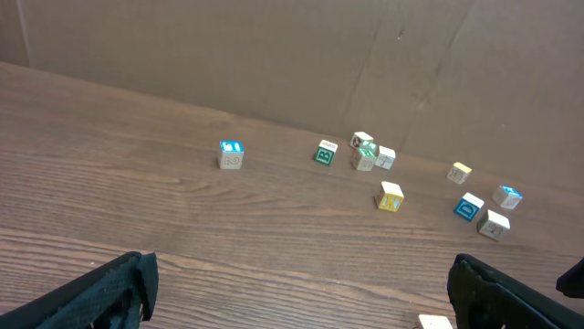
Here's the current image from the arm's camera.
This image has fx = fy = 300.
Input: I need the width of the yellow-faced cube at (390, 196).
Output: Looks like 3.5 centimetres.
Input: distance camera the blue-edged cube at (471, 204)
Output: The depth is 47.0 centimetres.
